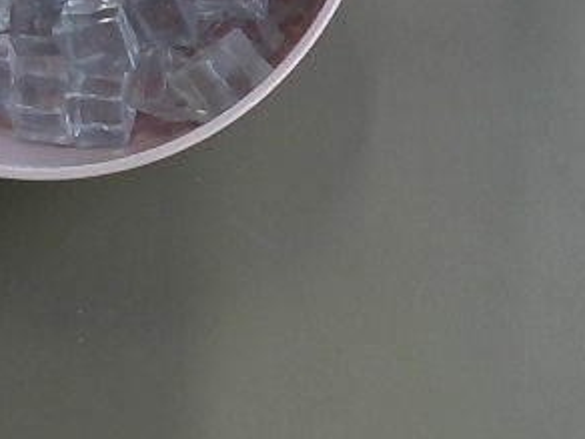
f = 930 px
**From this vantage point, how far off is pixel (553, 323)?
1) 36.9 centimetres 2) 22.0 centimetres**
1

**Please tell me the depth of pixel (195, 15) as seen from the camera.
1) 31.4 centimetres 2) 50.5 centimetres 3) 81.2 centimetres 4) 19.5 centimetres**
1

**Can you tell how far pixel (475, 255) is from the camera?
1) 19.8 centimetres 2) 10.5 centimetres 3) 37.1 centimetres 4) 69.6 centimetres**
3

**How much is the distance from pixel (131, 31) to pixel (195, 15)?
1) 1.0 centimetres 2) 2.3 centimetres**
2

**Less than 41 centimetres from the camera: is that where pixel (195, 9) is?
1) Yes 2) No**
1

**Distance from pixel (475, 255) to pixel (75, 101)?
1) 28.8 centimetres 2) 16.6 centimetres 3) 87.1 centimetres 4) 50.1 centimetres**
2

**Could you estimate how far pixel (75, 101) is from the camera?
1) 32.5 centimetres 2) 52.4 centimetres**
1

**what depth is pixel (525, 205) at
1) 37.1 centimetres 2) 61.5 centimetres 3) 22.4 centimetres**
1

